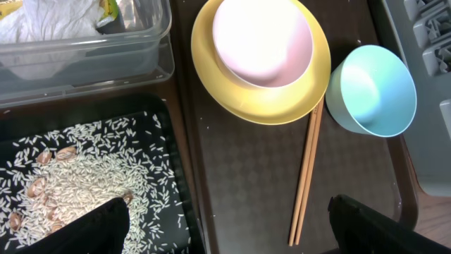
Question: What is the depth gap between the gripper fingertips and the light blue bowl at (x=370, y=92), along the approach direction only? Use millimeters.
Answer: 251 millimeters

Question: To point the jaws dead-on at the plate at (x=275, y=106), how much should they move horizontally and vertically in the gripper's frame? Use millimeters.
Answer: right by 62 millimeters; down by 33 millimeters

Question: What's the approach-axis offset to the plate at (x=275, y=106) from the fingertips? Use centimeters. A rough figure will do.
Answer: 21 centimeters

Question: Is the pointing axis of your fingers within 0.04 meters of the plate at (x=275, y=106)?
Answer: no

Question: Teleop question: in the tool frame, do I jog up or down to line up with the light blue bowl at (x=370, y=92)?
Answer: down

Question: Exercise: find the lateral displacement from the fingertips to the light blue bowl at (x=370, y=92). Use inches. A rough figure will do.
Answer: right by 8 inches

